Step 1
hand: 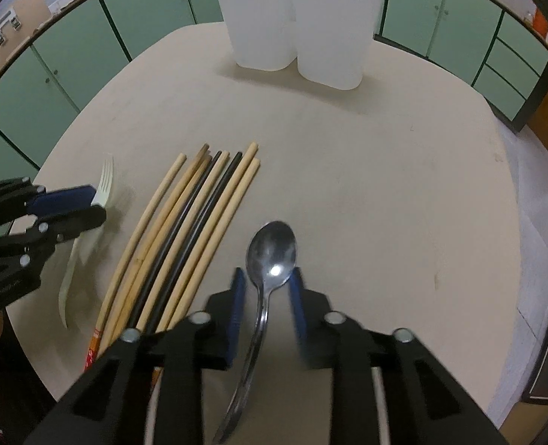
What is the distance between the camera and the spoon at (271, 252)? 13.1 cm.
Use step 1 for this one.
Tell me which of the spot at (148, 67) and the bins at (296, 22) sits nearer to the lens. The bins at (296, 22).
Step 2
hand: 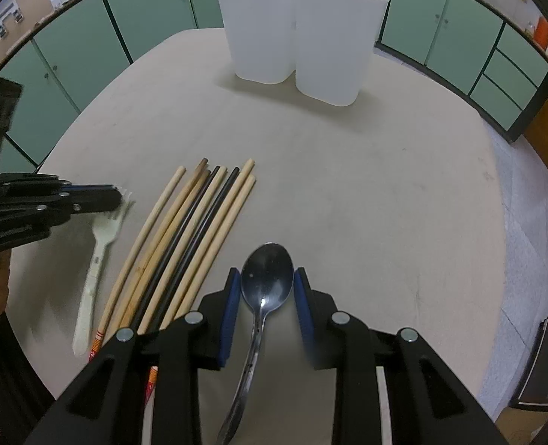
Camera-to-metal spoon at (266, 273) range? 12.0 cm.
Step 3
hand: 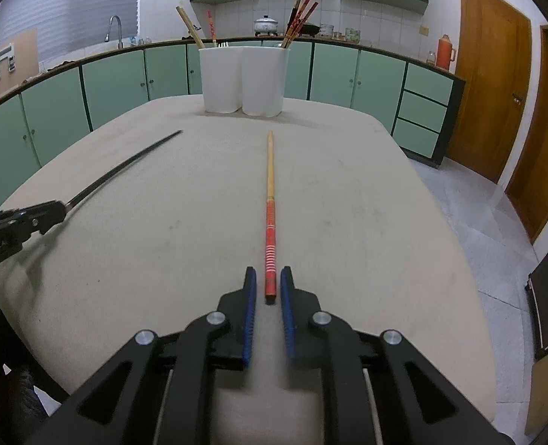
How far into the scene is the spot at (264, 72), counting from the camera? 31.2 cm.
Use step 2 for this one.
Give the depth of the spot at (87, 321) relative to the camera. 12.7 cm.
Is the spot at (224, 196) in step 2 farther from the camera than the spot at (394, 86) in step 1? No.
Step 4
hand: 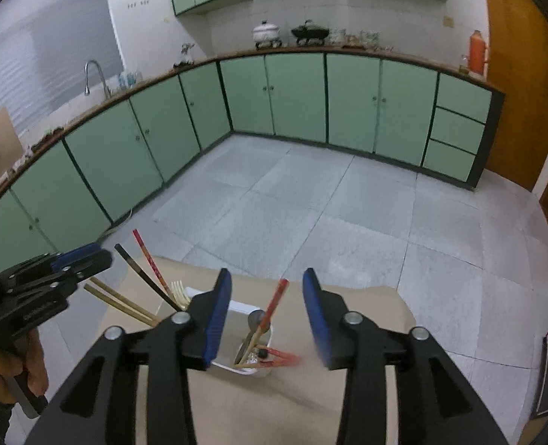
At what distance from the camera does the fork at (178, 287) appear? 27.9 cm.
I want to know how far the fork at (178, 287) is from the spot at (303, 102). 161.1 cm.
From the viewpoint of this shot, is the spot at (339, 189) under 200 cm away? Yes.
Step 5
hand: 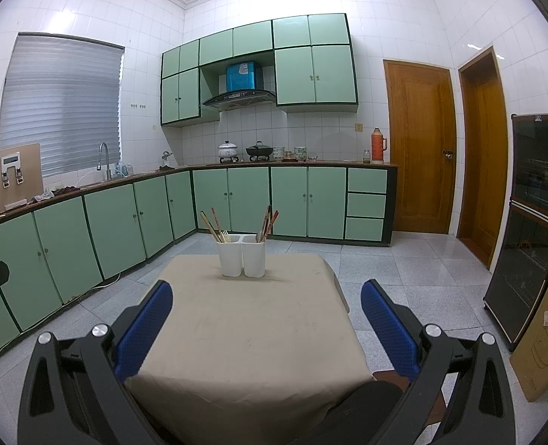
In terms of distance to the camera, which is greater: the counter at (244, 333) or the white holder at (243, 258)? The white holder.
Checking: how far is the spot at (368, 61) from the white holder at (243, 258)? 260.0 cm.
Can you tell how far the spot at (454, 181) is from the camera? 208.1 cm.
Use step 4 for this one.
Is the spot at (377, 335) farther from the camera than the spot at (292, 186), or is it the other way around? The spot at (292, 186).
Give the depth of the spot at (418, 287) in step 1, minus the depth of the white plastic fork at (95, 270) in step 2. -2.0 cm.
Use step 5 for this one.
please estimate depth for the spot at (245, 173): 228.0 cm.
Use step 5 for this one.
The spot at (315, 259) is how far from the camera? 83.0 cm.
